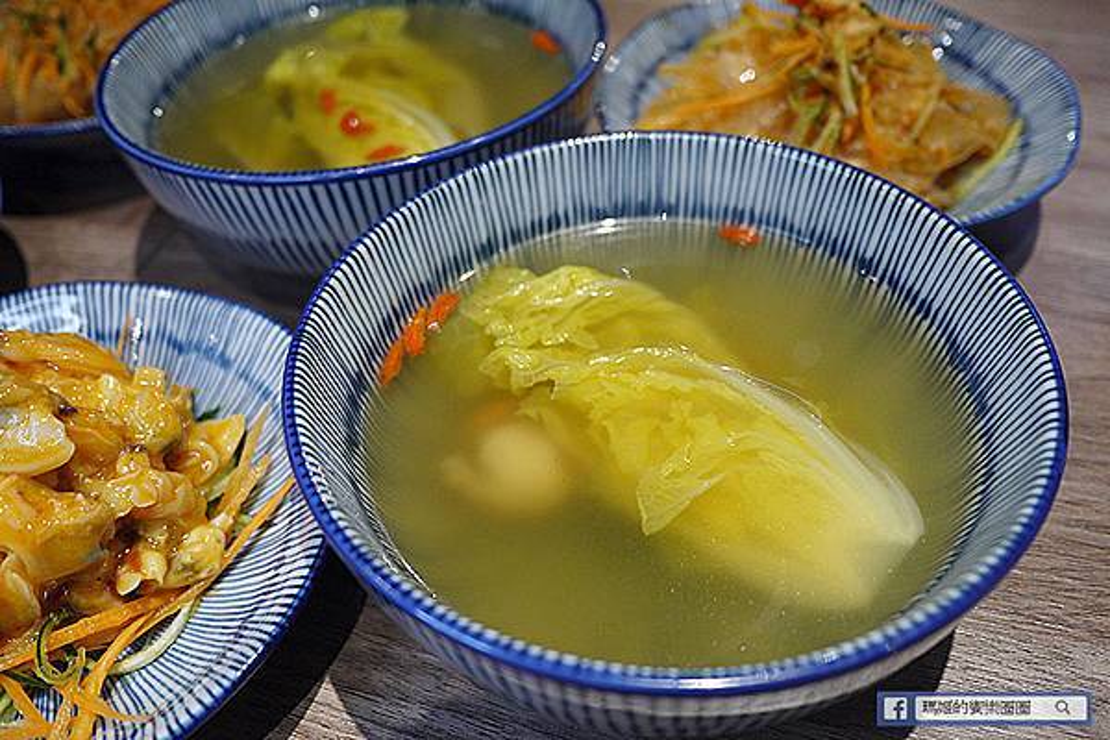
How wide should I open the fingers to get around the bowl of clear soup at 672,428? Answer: 149mm.
